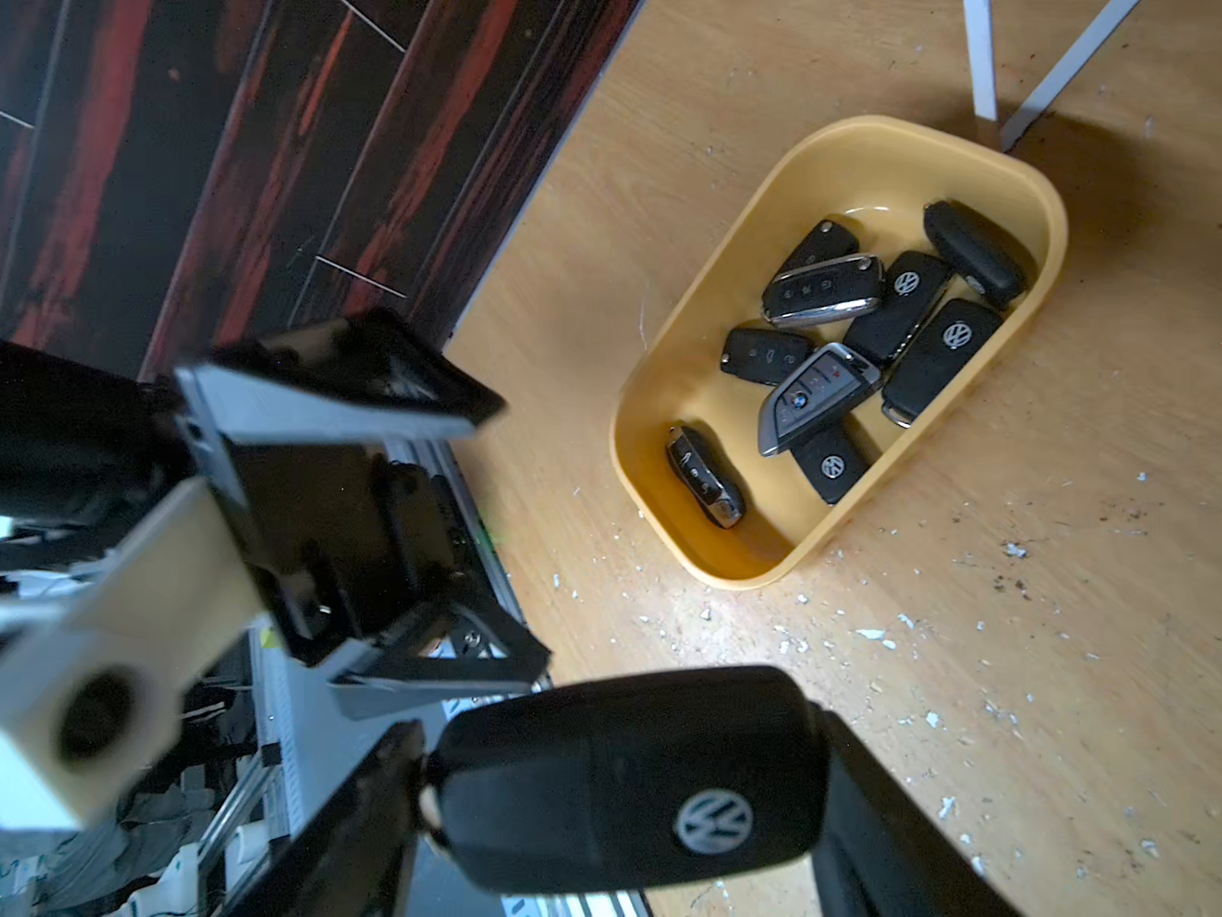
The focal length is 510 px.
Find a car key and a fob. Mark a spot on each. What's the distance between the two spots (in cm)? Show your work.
Car key: pixel (838, 380), depth ≈ 30.3 cm
Fob: pixel (964, 322), depth ≈ 27.3 cm
Difference across the image ≈ 5.9 cm
Depth difference = 30.3 - 27.3 = 3.0 cm
Straight-line distance = sqrt(difference across the image^2 + depth difference^2) = sqrt(5.9^2 + 3.0^2) = 6.6 cm
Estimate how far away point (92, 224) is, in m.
0.483
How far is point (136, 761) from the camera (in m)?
0.117
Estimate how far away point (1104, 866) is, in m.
0.220
